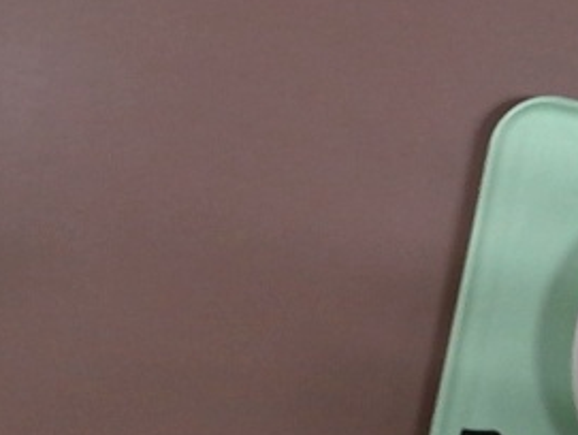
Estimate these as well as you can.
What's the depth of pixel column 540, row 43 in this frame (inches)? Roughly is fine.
about 19 inches
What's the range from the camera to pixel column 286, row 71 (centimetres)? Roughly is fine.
about 49 centimetres
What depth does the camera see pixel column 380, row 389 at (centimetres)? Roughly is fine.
about 50 centimetres
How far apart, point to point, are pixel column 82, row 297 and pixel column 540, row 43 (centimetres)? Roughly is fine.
about 31 centimetres
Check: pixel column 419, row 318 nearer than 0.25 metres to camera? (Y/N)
N
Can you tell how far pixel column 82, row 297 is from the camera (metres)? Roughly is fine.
about 0.49 metres
